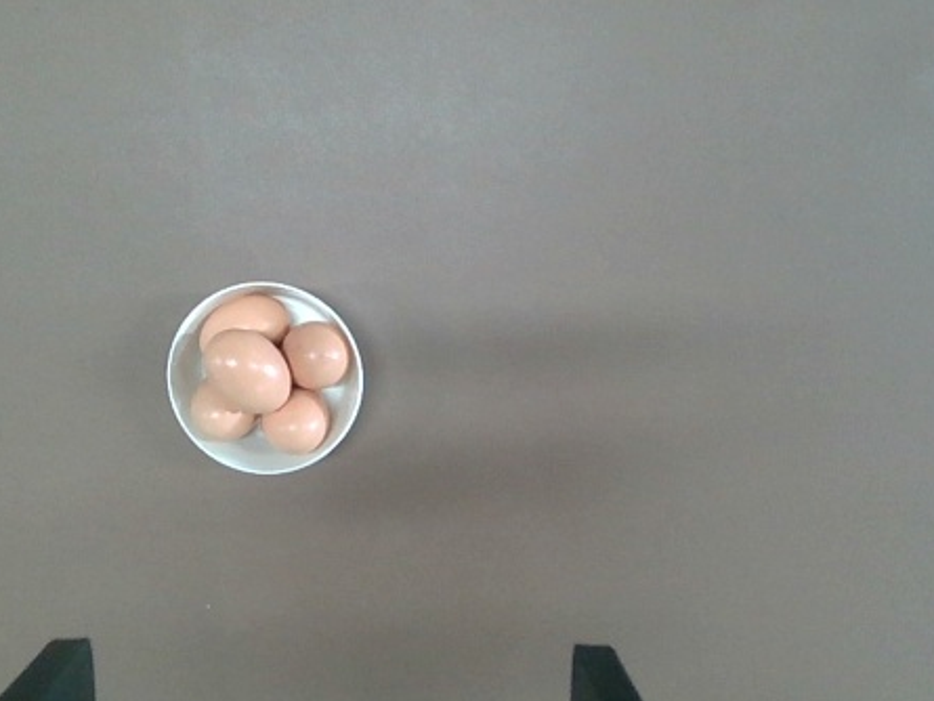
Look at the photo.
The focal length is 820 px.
Swinging the camera to the left, is the egg @ x=244, y=364 lost from view later or earlier than the middle of the current shot?
Later.
Relative to the round white bowl @ x=248, y=454, is the camera's pointing error a rightward one?
Yes.
Suppose I mirror this picture across its vertical axis. Would the round white bowl @ x=248, y=454 then appear on the right or left?
Right.
Sorting the image centre and the egg @ x=244, y=364 by x ascending, which comes first, the centre or the object?
The object.
